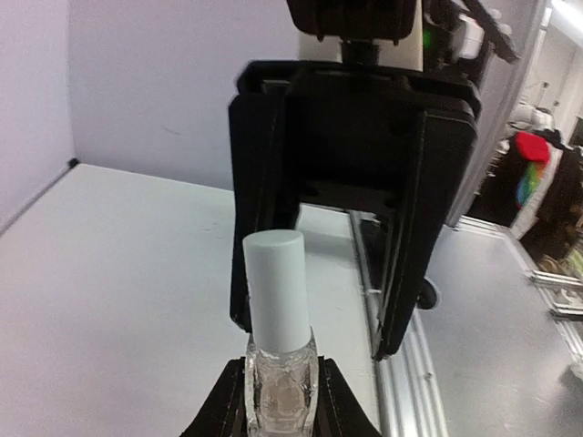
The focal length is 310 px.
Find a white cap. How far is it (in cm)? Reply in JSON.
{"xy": [274, 252], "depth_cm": 7.2}
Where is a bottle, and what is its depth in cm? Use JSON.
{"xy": [282, 355], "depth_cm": 7.5}
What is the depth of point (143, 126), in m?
0.679
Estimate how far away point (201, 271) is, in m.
0.503
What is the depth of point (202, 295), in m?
0.463
